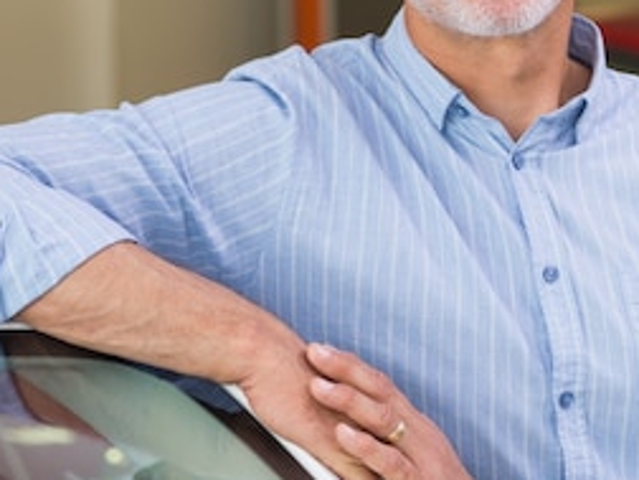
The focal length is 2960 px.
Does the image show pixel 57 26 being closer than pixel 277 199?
No

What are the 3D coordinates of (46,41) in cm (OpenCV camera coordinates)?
(-127, -92, 1384)

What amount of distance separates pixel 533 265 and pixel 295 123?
23 centimetres

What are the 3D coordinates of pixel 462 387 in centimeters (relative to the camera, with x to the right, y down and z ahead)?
(12, 12, 243)

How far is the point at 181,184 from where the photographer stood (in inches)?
96.1

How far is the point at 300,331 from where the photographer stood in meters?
2.47

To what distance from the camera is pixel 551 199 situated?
249 cm

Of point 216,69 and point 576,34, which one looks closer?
point 576,34

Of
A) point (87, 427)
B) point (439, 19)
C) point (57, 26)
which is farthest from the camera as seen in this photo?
point (57, 26)

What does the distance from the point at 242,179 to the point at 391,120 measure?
0.55 feet

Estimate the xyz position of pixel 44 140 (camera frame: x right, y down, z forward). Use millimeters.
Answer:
(-219, -79, 2367)

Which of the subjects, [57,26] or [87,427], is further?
[57,26]

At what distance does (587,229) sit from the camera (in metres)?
2.48

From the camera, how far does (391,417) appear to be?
2225mm

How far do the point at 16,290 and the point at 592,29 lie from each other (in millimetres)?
757

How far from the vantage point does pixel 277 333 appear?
223 centimetres

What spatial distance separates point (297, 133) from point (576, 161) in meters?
0.24

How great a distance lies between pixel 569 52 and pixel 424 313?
0.40 meters

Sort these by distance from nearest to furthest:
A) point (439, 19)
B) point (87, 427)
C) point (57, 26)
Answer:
1. point (87, 427)
2. point (439, 19)
3. point (57, 26)

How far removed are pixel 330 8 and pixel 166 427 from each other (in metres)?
12.9

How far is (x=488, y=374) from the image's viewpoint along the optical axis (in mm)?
2430

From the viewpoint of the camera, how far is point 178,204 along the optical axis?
2.45 meters

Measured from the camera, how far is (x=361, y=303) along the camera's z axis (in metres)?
2.44
